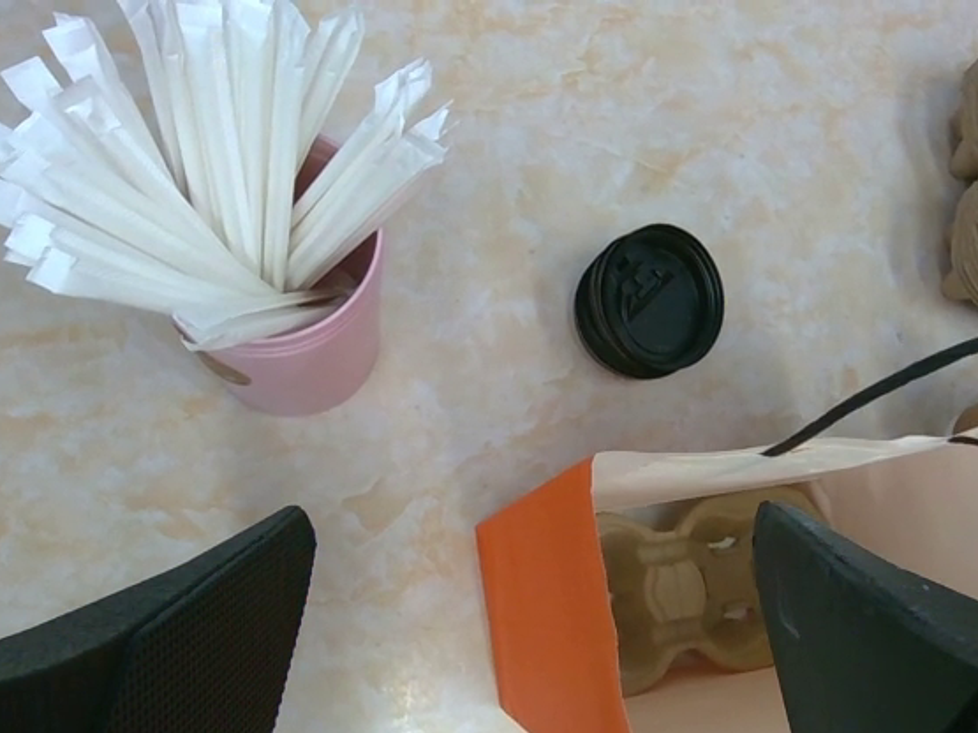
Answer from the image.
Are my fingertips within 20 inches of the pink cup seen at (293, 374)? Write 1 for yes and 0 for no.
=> 1
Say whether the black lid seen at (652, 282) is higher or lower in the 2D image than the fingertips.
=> higher
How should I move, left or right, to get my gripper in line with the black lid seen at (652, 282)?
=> right
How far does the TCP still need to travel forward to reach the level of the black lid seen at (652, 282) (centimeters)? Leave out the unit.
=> 30.4
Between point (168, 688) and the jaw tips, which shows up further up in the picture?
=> the jaw tips
